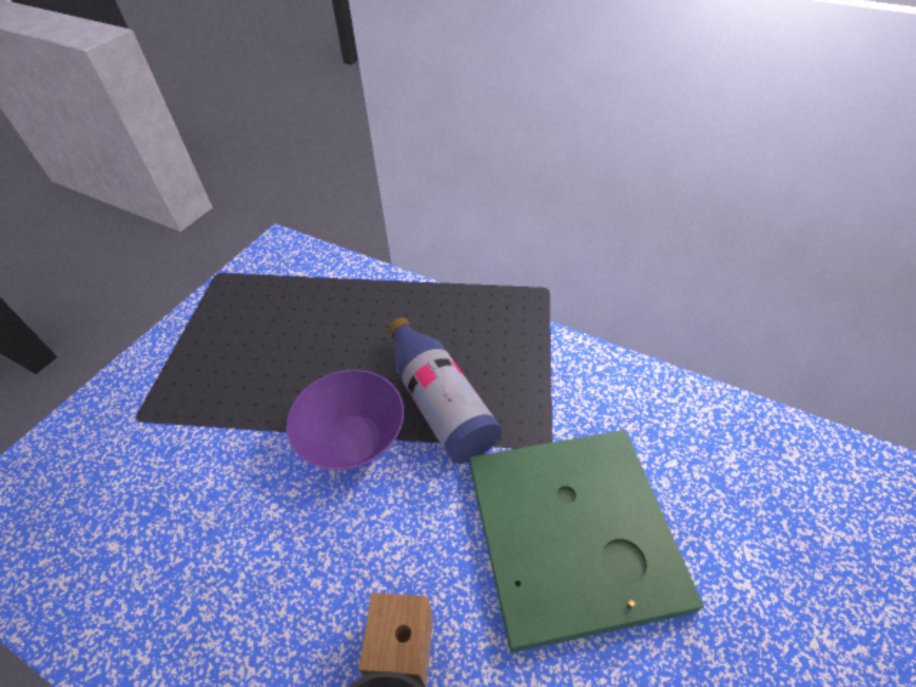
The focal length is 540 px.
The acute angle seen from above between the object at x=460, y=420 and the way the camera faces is 27°.
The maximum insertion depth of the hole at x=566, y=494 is 7 mm.
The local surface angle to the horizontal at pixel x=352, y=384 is 59°.
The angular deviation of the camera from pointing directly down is 40°.
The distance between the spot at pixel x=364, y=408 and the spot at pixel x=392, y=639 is 286 mm.
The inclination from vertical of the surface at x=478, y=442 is 0°.
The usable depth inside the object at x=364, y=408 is 51 mm.
